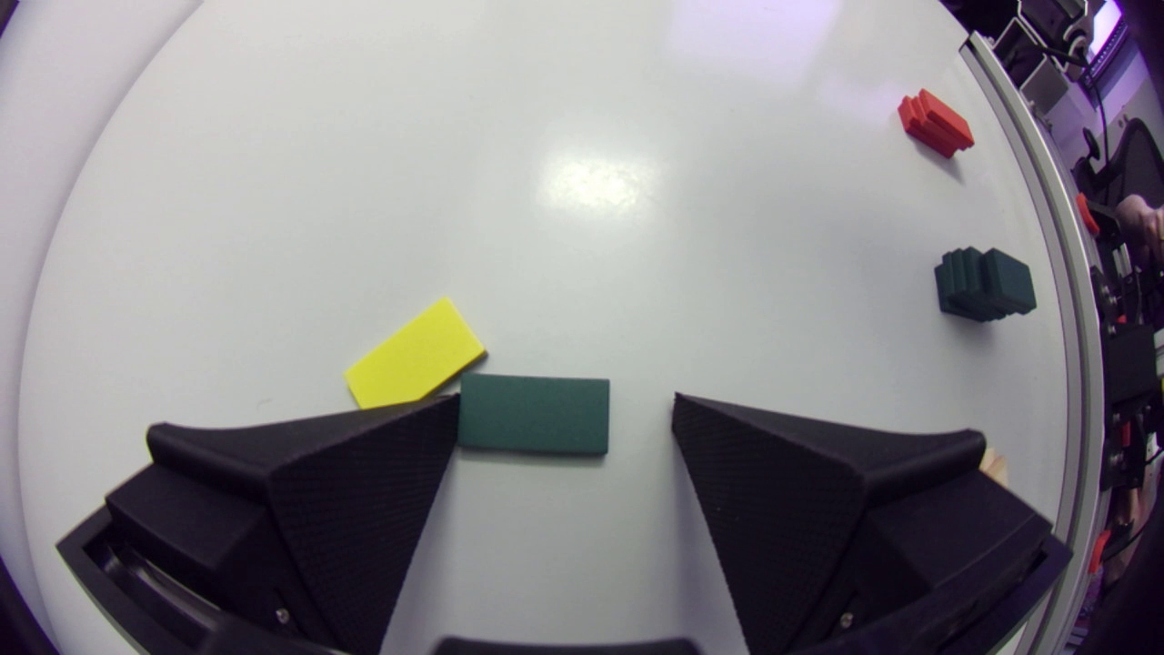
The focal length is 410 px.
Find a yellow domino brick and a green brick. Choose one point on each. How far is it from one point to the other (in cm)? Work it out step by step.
Yellow domino brick: pixel (402, 371), depth ≈ 11.2 cm
Green brick: pixel (527, 415), depth ≈ 11.0 cm
Offset in the image plane ≈ 3.8 cm
Depth offset = 11.2 - 11.0 = 0.2 cm
Straight-line distance = sqrt(offset in the image plane^2 + depth offset^2) = sqrt(3.8^2 + 0.2^2) = 3.8 cm
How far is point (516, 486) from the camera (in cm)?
10.8
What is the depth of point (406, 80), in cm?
15.9
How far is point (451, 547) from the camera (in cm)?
10.1
